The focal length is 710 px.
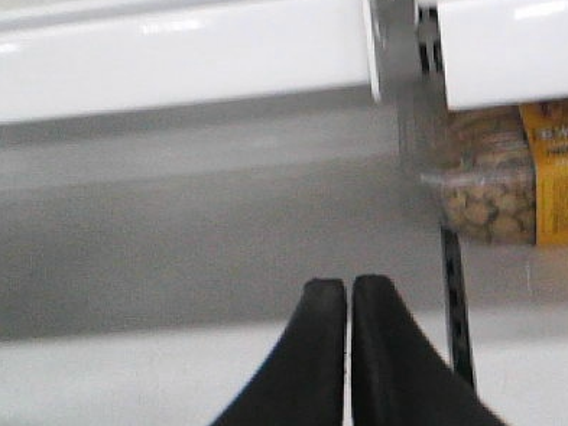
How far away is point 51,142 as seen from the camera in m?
0.71

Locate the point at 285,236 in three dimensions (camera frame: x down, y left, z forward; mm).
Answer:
(19, -2, 597)

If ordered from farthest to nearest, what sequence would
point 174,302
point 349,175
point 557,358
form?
point 349,175 > point 174,302 > point 557,358

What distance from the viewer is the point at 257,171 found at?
2.242 feet

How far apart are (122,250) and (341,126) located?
0.22 m

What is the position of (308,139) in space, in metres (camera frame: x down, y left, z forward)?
(-0.068, -0.023, 0.659)

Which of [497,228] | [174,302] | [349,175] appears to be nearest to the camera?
[497,228]

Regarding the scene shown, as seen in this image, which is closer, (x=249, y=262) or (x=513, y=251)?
(x=513, y=251)

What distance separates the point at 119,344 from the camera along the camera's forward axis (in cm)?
54.5

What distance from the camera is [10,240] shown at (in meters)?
0.69

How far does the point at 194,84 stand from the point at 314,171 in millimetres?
446

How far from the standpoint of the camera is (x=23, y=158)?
729 mm

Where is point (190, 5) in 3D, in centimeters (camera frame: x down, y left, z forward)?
(-6.3, 2.8, 21.6)

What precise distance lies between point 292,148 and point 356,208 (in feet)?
0.33

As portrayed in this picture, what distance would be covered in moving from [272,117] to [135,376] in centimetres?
25.6

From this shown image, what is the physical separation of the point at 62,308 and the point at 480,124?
356mm

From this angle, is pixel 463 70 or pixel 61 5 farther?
pixel 61 5

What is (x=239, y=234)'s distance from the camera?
24.16 inches

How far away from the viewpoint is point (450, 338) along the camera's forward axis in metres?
0.48

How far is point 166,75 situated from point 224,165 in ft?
1.55

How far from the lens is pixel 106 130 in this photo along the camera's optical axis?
0.69 metres

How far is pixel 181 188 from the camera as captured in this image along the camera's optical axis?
2.266 ft
